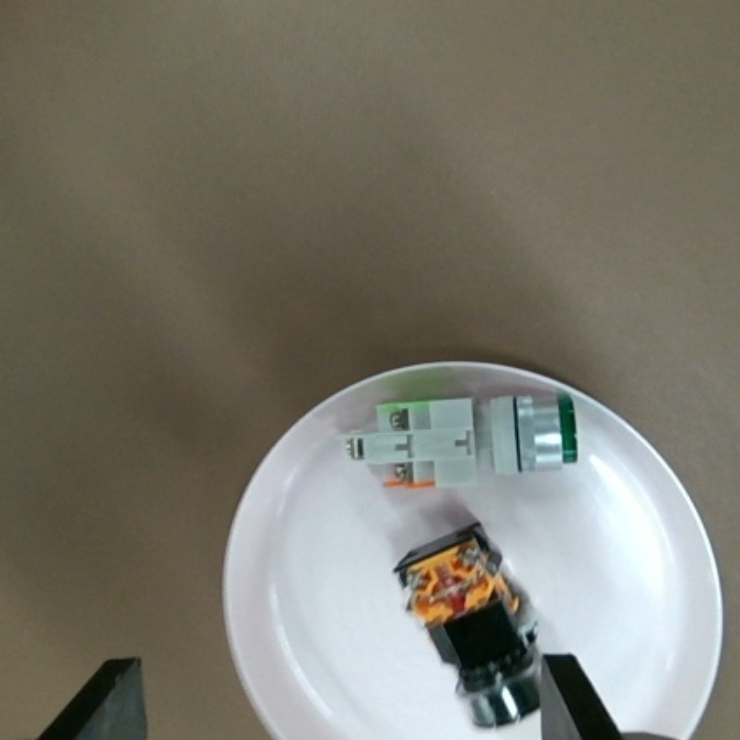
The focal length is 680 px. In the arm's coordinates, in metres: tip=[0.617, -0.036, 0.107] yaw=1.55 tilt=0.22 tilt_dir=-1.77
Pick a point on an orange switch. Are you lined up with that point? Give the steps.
Orange switch: pixel (468, 616)
Spot straight below the gripper: (405, 565)
Offset right in the picture ≈ 0.023 m
Offset up in the picture ≈ -0.017 m
Picture right, in the arm's axes = (cos(yaw), sin(yaw)) = (cos(1.55), sin(1.55)) = (0.021, 1.000)
Picture up, in the arm's axes = (-sin(yaw), cos(yaw)) = (-1.000, 0.021)
Move = offset right × picture right + offset up × picture up = 0.023 × (0.021, 1.000) + (-0.017) × (-1.000, 0.021) = (0.017, 0.023) m
Target = tip + move = (0.617, -0.036) + (0.017, 0.023) = (0.634, -0.013) m
Length of the move = √(0.017² + 0.023²) = 0.029 m
Lined up (within 0.02 m)? 0.029 ≥ 0.02, so no
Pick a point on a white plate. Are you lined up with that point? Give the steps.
White plate: pixel (315, 671)
Spot straight below the gripper: (405, 565)
Offset right in the picture ≈ -0.043 m
Offset up in the picture ≈ -0.052 m
Picture right, in the arm's axes = (cos(yaw), sin(yaw)) = (cos(1.55), sin(1.55)) = (0.021, 1.000)
Picture up, in the arm's axes = (-sin(yaw), cos(yaw)) = (-1.000, 0.021)
Move = offset right × picture right + offset up × picture up = -0.043 × (0.021, 1.000) + (-0.052) × (-1.000, 0.021) = (0.051, -0.044) m
Target = tip + move = (0.617, -0.036) + (0.051, -0.044) = (0.668, -0.080) m
Length of the move = √(0.051² + (-0.044)²) = 0.067 m
Lined up (within 0.02 m)? 0.067 ≥ 0.02, so no
